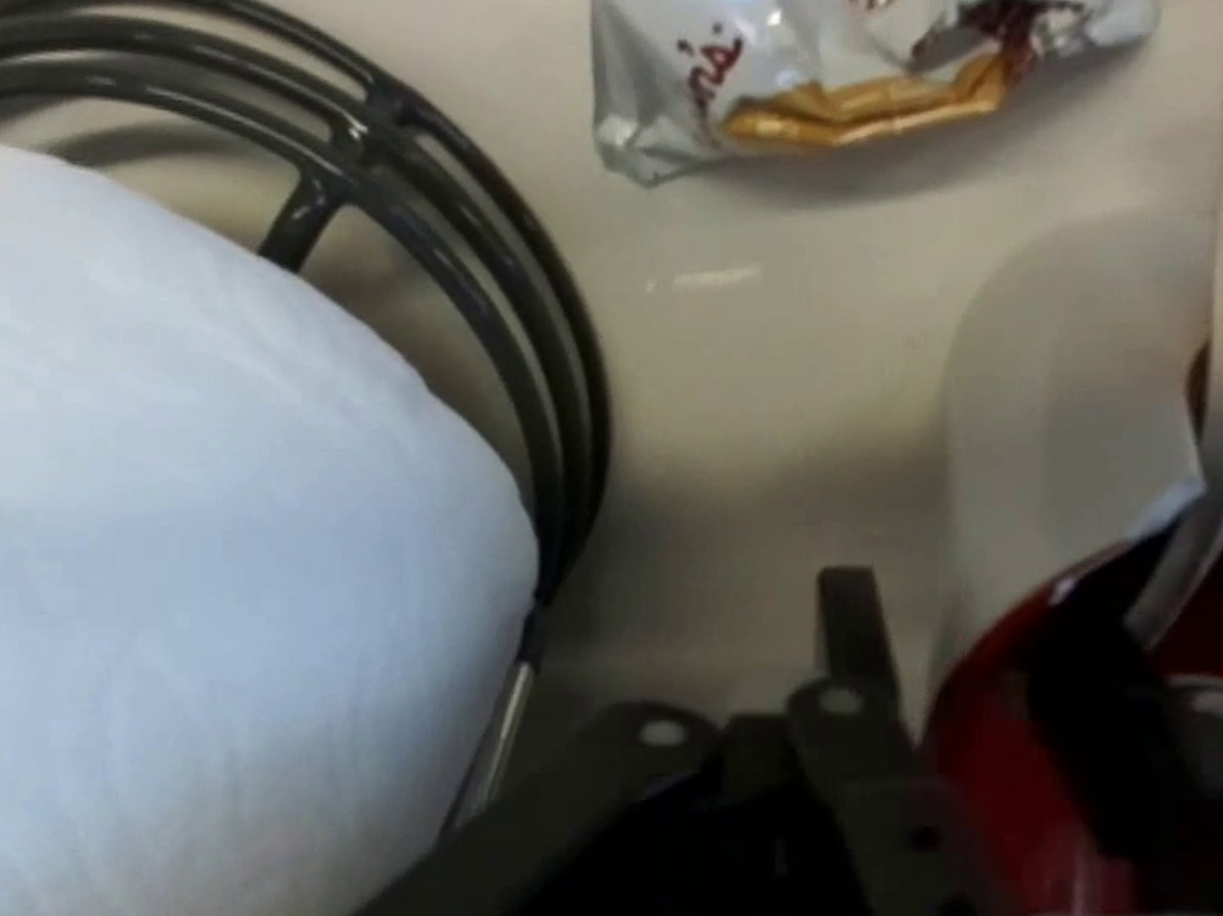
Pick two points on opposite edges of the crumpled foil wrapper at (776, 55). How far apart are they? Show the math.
Physical size ≈ 7.9 cm
Endpoints: (592, 55), (1081, 55)
Size in the image = 1081 − 592 = 489 px
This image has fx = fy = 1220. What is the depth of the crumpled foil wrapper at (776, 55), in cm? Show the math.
Distance = focal length × physical size ÷ size in the image = 1220 × 7.9 ÷ 489 = 19.7 cm
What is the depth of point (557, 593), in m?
0.297
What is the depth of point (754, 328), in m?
0.249
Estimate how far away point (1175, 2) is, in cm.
20.6
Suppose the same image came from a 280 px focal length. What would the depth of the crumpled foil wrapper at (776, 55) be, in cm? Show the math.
Distance = focal length × physical size ÷ size in the image = 280 × 7.9 ÷ 489 = 4.5 cm
